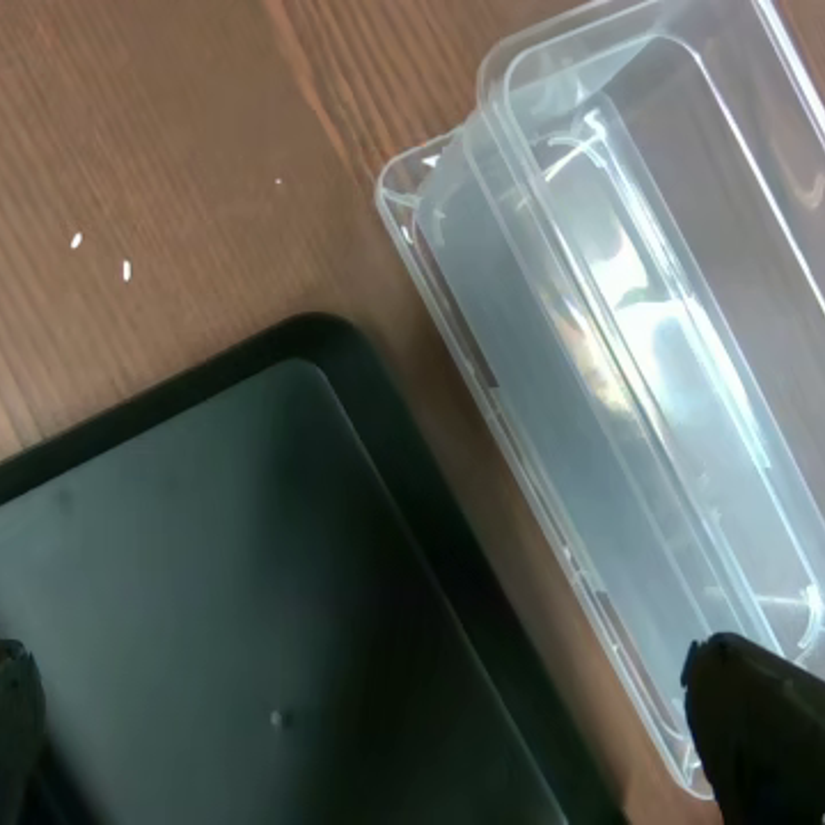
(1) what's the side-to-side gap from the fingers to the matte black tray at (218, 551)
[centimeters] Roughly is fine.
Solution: For the matte black tray at (218, 551): 5 cm to the left.
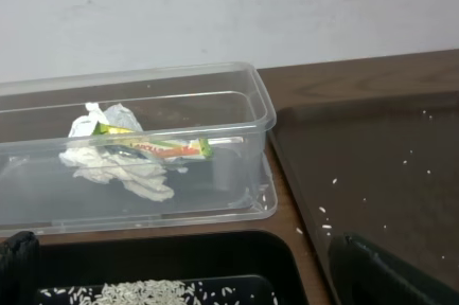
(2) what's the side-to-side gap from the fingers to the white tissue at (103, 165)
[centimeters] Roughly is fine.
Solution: For the white tissue at (103, 165): 7 cm to the left.
